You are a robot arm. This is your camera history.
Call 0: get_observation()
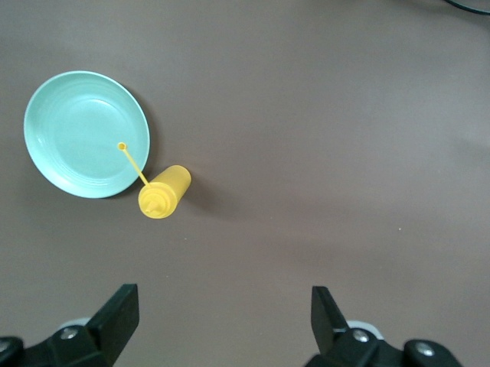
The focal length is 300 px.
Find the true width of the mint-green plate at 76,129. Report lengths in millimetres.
The width of the mint-green plate at 76,129 is 199 millimetres.

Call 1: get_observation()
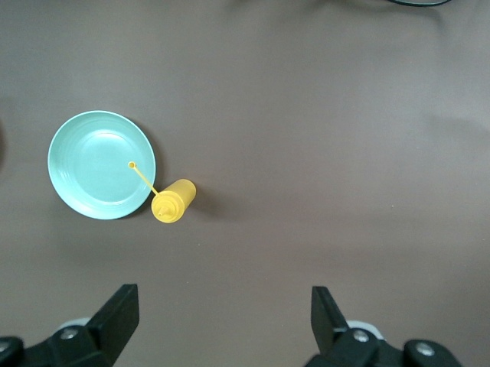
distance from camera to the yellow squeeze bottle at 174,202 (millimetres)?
The camera depth at the yellow squeeze bottle at 174,202 is 414 millimetres.

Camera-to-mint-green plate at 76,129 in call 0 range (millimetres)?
Looking through the camera, the mint-green plate at 76,129 in call 0 is about 482 millimetres away.

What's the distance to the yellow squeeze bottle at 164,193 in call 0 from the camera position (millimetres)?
From where the picture was taken, the yellow squeeze bottle at 164,193 in call 0 is about 358 millimetres away.

